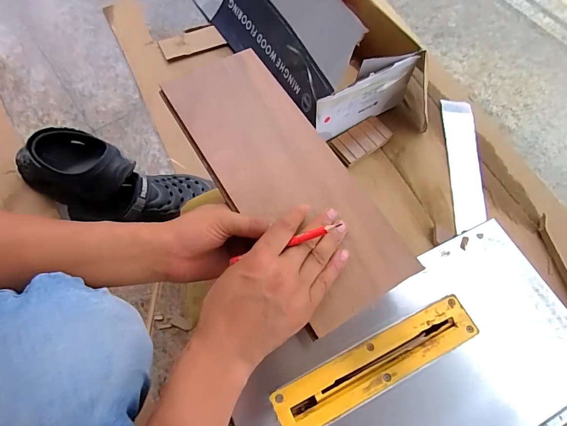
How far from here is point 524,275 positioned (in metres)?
0.430

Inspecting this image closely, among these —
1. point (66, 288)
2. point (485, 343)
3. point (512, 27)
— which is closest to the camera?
point (66, 288)

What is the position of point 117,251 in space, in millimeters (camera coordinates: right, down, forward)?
(-163, 38, 350)

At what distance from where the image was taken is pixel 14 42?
0.912 meters

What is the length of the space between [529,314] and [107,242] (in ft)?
1.543

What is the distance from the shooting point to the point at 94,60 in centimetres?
89.7

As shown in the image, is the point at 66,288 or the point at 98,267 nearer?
the point at 66,288

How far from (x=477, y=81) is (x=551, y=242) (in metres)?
0.426

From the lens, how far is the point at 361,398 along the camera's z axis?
14.73 inches

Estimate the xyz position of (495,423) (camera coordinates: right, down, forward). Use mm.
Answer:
(218, 216, 365)

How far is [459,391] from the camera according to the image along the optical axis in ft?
1.242

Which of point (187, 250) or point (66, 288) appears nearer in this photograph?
point (66, 288)

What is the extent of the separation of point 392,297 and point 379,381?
9.2cm

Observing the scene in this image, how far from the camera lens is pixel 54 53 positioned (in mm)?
897

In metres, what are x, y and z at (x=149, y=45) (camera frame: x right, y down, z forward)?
(-0.349, -0.437, 0.925)

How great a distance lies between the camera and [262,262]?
1.034 feet

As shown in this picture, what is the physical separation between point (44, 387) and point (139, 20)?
98.5cm

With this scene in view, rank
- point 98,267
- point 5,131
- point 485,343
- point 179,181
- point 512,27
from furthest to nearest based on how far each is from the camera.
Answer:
point 512,27
point 5,131
point 179,181
point 485,343
point 98,267

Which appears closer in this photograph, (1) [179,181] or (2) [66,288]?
(2) [66,288]

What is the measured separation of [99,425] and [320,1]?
731 millimetres

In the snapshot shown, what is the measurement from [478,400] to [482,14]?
3.231ft

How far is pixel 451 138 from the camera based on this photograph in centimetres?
81.4

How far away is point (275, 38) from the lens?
0.824 meters
